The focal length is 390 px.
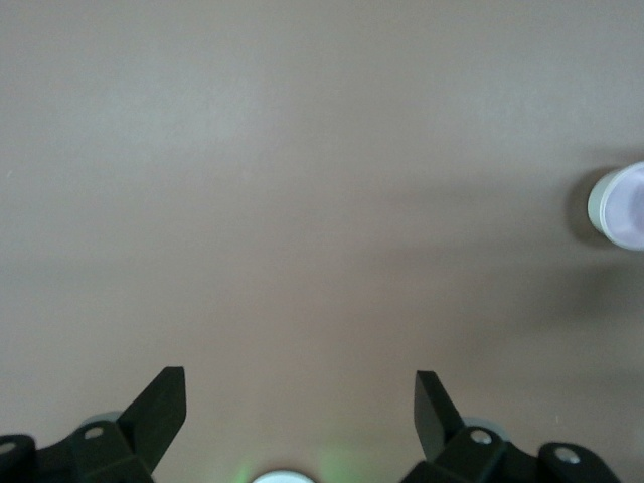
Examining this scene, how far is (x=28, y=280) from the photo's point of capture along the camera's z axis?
603 mm

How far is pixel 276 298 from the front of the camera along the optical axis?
60.9cm

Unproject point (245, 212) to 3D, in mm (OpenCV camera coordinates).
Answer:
(-119, -49, 579)

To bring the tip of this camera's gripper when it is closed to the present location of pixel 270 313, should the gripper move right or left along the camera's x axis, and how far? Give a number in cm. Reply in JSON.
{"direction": "left", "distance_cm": 7.6}

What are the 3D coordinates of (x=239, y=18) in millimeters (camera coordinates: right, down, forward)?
(-114, -305, 520)

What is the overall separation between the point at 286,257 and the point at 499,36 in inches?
16.84

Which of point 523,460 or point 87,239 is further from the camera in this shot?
point 87,239

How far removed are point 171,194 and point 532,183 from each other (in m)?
0.532

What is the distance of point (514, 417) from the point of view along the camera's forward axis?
0.655 m

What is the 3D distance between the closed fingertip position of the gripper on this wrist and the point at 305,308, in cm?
45.1

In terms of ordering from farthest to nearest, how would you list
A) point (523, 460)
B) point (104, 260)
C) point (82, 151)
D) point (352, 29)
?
point (104, 260) > point (82, 151) > point (352, 29) > point (523, 460)

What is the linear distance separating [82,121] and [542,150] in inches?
26.03

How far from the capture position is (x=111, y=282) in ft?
1.983

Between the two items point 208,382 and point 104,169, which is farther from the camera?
point 208,382

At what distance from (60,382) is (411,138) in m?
0.686

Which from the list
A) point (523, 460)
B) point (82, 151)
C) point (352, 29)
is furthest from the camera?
point (82, 151)

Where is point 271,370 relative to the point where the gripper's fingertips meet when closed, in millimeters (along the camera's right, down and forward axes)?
(-78, 142, 474)

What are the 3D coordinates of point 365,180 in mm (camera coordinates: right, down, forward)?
(59, -95, 569)

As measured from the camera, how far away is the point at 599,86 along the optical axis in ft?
1.766

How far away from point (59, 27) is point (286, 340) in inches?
21.48

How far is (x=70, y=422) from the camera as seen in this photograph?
0.661 metres

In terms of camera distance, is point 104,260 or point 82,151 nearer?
point 82,151

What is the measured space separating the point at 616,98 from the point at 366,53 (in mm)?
355

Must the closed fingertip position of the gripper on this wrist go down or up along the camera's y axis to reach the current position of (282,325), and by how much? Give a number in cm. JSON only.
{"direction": "down", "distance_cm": 6.4}

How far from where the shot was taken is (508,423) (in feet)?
2.156

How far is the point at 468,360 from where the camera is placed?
24.88 inches

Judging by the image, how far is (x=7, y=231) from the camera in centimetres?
58.6
